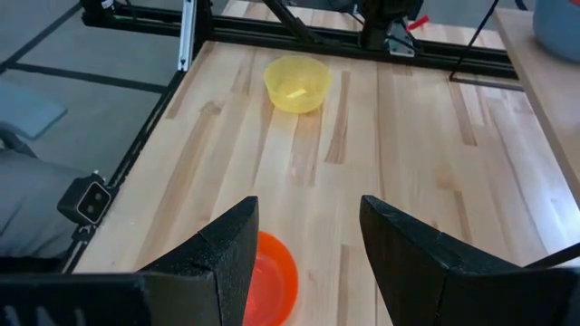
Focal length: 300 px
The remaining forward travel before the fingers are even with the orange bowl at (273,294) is 17.0 centimetres.
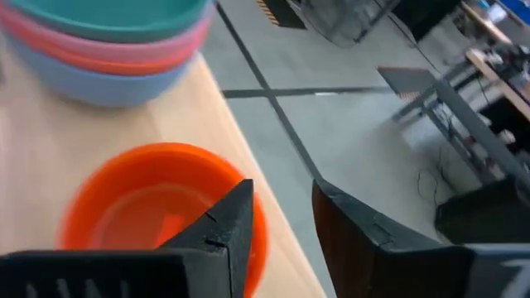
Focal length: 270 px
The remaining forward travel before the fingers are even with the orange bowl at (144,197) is 7.5 centimetres.
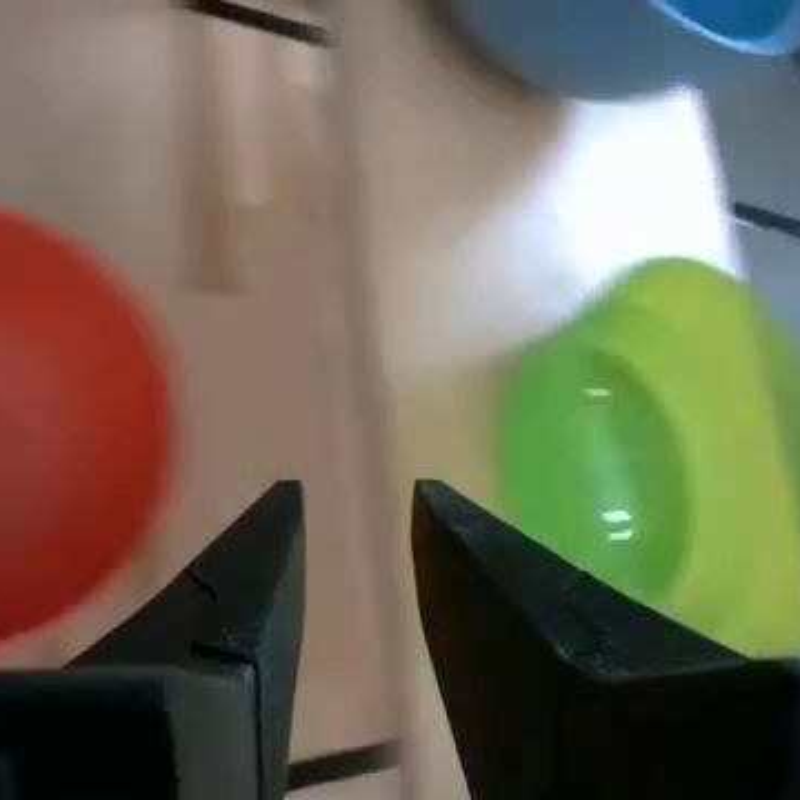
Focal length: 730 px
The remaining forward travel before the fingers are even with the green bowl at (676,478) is 13.2 centimetres.
